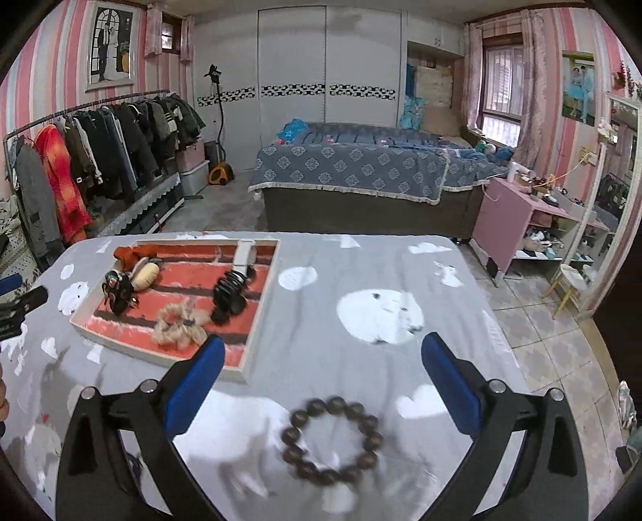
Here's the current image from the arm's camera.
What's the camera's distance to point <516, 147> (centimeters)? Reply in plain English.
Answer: Relative to the camera, point <516, 147> sits at a depth of 160.4 cm.
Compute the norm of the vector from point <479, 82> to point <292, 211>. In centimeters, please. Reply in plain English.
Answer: The 3D distance between point <479, 82> and point <292, 211> comes to 294.6 cm.
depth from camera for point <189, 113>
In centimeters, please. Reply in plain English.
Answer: Point <189, 113> appears at a camera distance of 192.1 cm.
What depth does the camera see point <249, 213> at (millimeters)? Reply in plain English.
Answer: The depth of point <249, 213> is 2218 mm.
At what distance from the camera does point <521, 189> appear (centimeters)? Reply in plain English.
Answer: The range from the camera to point <521, 189> is 121.2 cm.
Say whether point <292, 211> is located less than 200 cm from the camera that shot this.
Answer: Yes.
